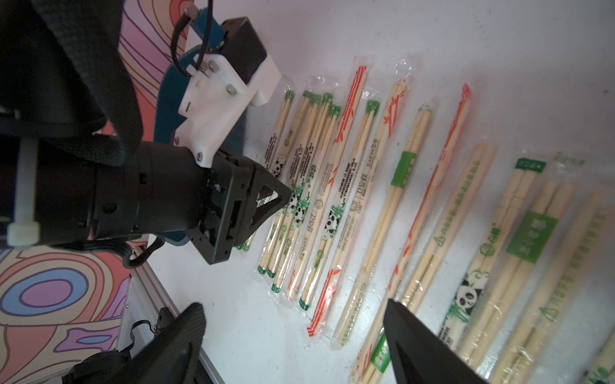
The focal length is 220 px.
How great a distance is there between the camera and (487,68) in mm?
152

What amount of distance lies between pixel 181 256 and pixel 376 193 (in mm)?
365

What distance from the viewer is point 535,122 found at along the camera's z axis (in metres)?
0.14

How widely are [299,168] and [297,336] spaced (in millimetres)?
168

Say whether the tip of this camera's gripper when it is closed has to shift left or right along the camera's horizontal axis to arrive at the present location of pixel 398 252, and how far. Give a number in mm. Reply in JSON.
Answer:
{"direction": "right", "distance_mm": 81}

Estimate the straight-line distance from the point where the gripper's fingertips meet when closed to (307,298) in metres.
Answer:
0.13

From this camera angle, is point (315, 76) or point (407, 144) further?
point (315, 76)

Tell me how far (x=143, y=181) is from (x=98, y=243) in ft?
0.15

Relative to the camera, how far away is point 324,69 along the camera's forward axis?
0.779 feet

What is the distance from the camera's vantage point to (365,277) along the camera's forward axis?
7.30 inches

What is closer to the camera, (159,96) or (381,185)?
(381,185)

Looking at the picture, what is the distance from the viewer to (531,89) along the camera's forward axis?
13.8cm

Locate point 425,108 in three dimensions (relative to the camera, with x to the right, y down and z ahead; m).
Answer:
(0.101, -0.062, 0.171)

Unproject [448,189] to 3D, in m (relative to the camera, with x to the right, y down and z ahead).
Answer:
(0.111, -0.002, 0.158)

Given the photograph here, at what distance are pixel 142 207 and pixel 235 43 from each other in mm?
116

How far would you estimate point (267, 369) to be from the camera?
0.812 feet

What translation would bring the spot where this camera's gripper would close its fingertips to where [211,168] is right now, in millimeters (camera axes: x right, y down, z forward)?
(-63, -66, 60)

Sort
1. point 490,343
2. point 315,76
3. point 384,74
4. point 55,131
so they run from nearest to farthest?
1. point 55,131
2. point 490,343
3. point 384,74
4. point 315,76

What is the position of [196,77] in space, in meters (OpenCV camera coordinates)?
(-0.073, -0.077, 0.156)

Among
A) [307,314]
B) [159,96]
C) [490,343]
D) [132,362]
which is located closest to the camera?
[132,362]

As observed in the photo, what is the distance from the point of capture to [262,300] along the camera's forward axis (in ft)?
0.86

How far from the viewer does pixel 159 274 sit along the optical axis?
17.46 inches

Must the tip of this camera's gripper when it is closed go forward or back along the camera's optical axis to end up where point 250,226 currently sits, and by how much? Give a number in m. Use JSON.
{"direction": "forward", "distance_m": 0.093}

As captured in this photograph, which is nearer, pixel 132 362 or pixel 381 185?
pixel 132 362

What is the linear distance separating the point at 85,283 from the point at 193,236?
52.4 cm

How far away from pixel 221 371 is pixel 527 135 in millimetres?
401

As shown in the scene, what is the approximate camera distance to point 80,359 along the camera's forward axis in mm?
508
